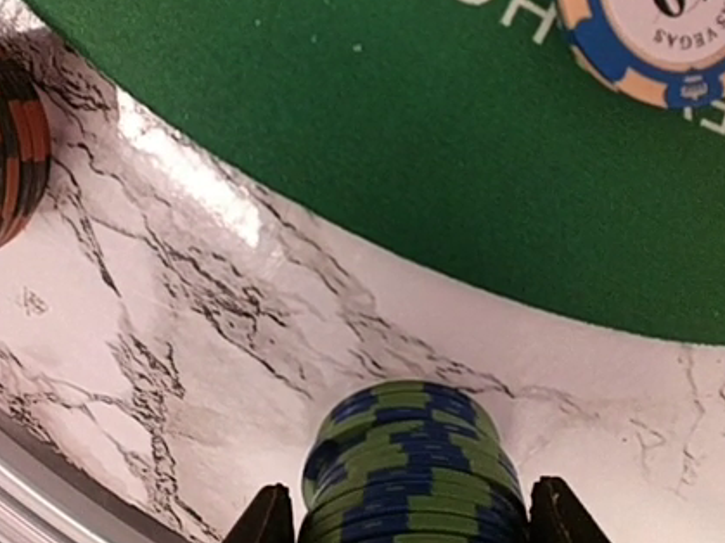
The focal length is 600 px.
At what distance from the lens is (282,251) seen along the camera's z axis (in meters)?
0.107

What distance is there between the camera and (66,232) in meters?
0.108

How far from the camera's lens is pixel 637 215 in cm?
9.9

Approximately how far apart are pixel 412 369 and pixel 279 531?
42 millimetres

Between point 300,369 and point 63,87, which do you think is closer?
point 63,87

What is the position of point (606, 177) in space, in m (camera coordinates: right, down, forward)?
(0.042, -0.016, 0.097)

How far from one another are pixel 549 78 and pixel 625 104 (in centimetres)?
1.5

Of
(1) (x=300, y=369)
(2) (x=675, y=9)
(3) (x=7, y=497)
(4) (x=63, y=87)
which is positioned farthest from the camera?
(3) (x=7, y=497)

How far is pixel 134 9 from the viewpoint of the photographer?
0.089m

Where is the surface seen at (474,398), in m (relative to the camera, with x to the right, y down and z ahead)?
(0.023, 0.026, 0.118)

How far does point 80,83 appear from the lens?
97 millimetres

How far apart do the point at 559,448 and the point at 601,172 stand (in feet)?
0.207

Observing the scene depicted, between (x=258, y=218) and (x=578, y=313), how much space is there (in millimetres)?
62

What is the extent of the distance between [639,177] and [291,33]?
0.065 metres

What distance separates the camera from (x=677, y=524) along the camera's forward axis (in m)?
0.135

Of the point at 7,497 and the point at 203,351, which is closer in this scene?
the point at 203,351

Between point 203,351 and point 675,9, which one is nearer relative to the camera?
point 675,9

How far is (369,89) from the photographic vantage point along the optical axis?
9.3 centimetres

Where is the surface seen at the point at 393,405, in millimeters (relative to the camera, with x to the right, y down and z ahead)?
(6, 25, 109)

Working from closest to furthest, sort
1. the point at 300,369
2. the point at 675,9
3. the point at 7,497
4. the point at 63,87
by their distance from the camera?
the point at 675,9, the point at 63,87, the point at 300,369, the point at 7,497

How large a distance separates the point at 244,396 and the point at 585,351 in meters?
0.070

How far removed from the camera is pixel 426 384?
4.55 inches

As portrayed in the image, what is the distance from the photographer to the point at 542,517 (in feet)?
0.281
